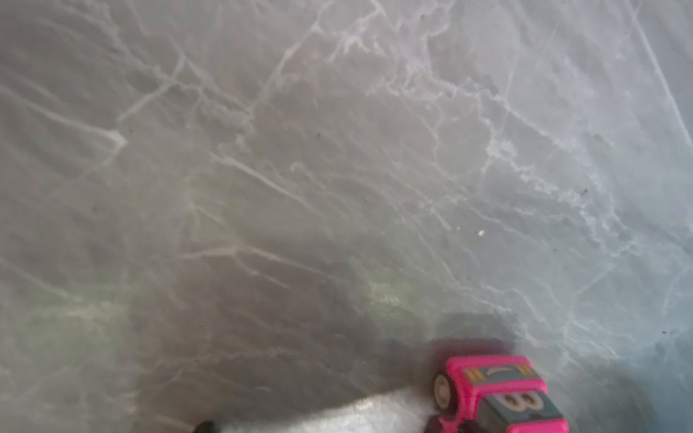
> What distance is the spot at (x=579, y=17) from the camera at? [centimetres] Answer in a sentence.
Its depth is about 11.0 centimetres.
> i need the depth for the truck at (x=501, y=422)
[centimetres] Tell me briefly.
Roughly 8.9 centimetres from the viewpoint.
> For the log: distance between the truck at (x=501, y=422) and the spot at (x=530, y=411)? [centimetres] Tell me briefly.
approx 1.0 centimetres
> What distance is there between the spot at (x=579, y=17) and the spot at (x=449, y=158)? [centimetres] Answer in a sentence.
The distance is about 5.6 centimetres.
